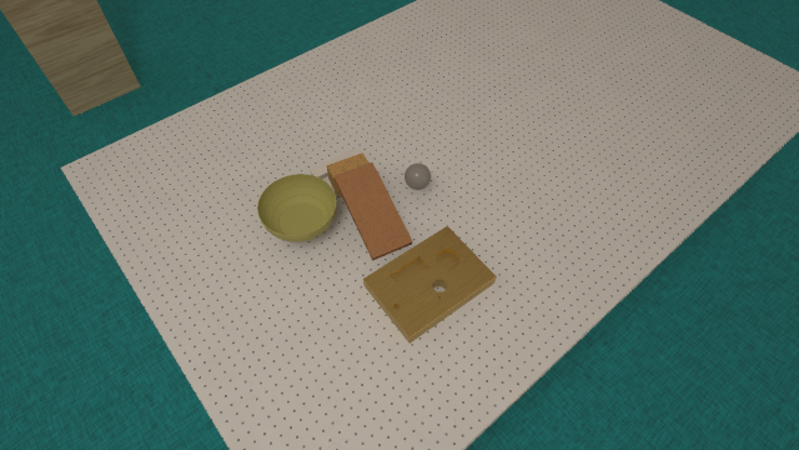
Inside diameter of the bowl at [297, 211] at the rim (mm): 149
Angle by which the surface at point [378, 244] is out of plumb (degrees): 76
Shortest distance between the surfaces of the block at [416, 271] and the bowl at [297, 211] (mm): 124
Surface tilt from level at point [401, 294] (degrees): 0
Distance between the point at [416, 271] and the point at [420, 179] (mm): 205
